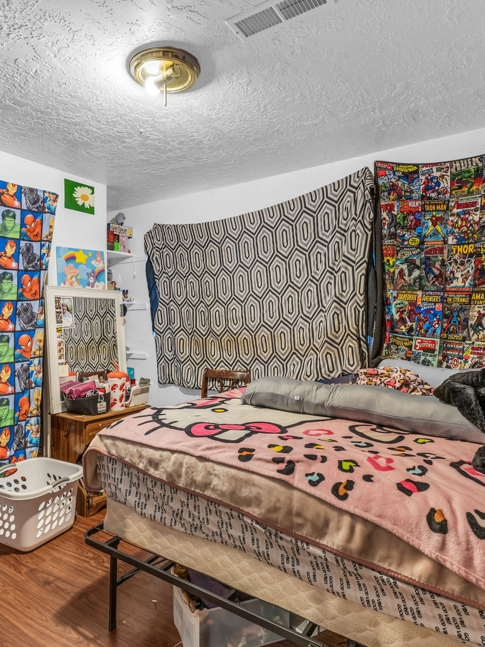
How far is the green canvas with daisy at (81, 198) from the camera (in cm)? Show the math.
Opposite edges: (65, 178), (94, 213)
Real span ≈ 36.6 cm
Apparent span = sqrt((94 - 65)^2 + (213 - 178)^2) = 45 px
Focal length ≈ 410 px
Depth = focal length * real span / apparent span = 410 * 36.6 / 45 = 333.5 cm
